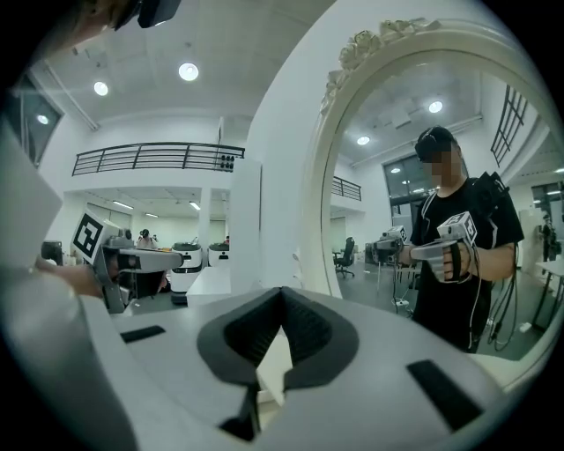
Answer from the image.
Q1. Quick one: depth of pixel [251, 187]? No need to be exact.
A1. Depth: 1120 millimetres.

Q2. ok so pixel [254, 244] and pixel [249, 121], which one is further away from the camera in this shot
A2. Farther: pixel [249, 121]

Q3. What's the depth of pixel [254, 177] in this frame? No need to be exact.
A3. 1140 millimetres.

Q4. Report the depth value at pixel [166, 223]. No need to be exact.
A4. It's roughly 3992 millimetres from the lens.

